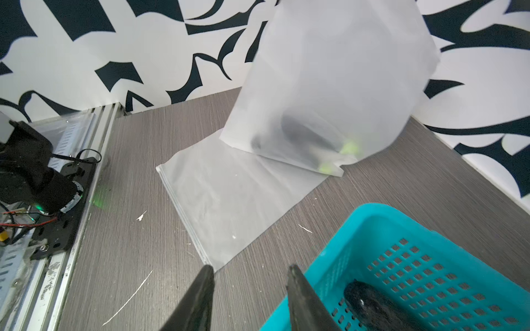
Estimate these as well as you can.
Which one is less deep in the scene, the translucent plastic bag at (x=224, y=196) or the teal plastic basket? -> The teal plastic basket
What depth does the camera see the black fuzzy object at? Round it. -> 20 cm
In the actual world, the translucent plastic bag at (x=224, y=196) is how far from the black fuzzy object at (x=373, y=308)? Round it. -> 25 cm
